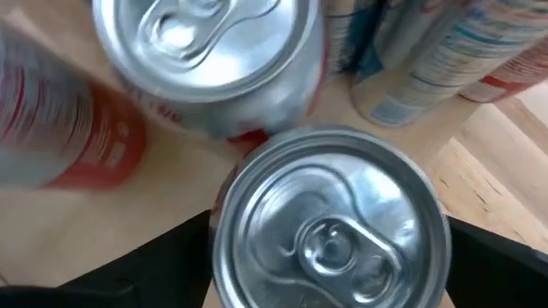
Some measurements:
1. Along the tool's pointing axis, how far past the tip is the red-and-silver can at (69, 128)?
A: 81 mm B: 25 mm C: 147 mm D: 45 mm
B
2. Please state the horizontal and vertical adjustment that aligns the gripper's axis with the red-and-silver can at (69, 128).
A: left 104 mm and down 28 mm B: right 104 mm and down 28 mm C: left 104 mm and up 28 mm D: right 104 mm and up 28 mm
C
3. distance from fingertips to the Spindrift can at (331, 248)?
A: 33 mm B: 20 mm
A
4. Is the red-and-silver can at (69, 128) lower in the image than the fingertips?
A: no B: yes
A
